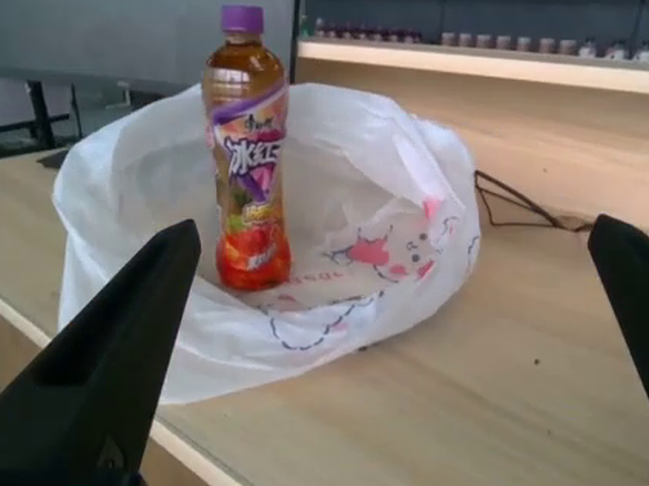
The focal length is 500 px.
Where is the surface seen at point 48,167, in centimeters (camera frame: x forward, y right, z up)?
(75.0, -39.2, 10.7)

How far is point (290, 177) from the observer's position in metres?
0.51

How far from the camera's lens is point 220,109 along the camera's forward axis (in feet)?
1.21

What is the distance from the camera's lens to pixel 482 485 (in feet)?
0.83

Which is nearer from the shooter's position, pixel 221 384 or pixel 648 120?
pixel 221 384

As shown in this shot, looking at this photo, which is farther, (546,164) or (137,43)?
(137,43)

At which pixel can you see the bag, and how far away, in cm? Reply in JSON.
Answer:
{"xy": [393, 147], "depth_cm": 46.3}

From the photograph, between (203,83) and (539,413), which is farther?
(203,83)

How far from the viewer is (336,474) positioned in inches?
10.41

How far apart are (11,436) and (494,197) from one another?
61.2 cm

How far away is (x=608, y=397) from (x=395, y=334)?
14.7 centimetres

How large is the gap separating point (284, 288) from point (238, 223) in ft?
0.23

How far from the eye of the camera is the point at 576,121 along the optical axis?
547 millimetres

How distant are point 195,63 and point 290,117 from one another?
28.7cm

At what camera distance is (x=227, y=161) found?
0.38 meters

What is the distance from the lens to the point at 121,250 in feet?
1.21

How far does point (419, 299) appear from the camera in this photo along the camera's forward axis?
0.35 m

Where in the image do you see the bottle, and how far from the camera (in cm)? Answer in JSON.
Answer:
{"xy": [247, 161], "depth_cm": 38.0}

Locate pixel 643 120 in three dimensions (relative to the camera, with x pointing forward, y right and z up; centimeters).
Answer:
(50.7, 33.6, 12.9)
